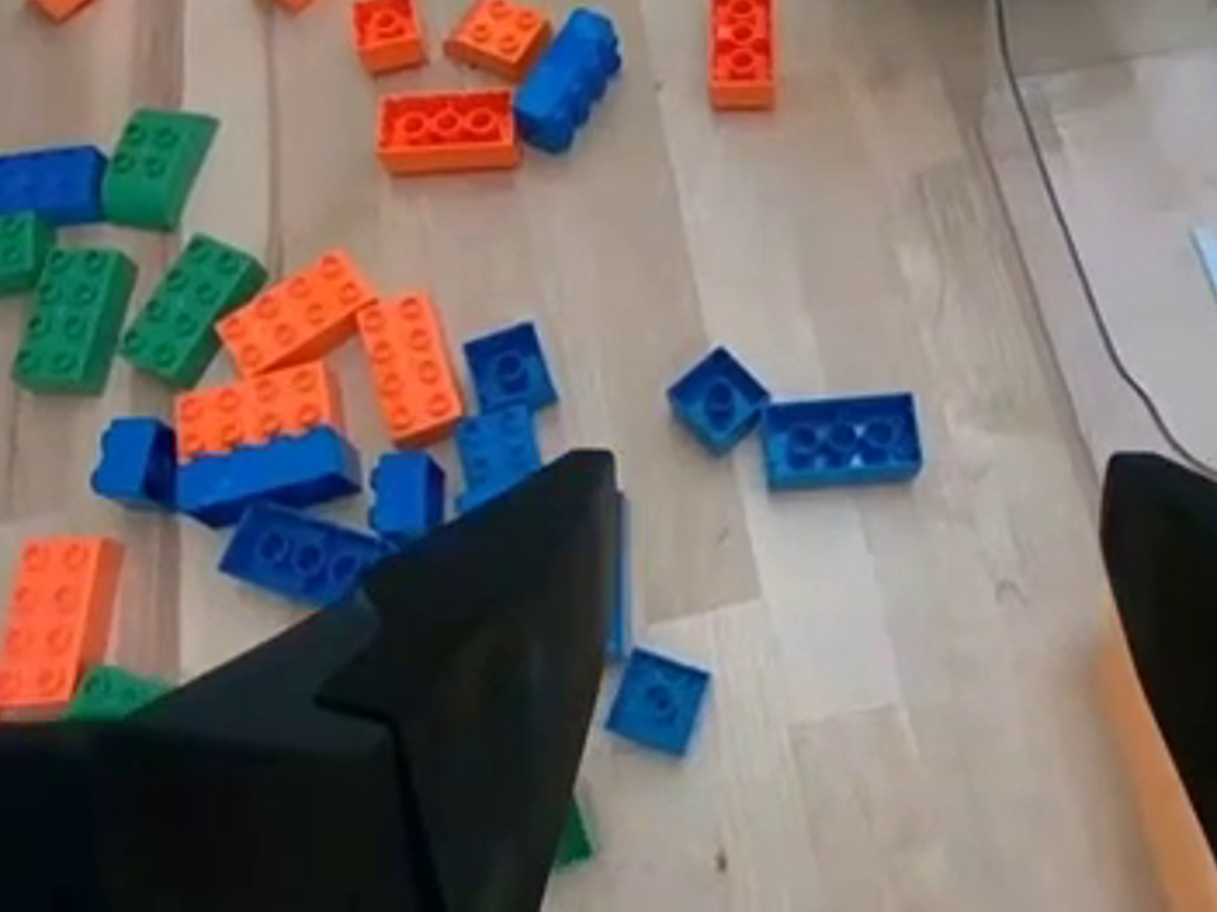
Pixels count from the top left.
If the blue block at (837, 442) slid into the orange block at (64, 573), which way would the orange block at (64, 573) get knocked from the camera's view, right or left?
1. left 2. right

1

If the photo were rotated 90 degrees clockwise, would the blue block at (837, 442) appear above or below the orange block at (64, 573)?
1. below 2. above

1

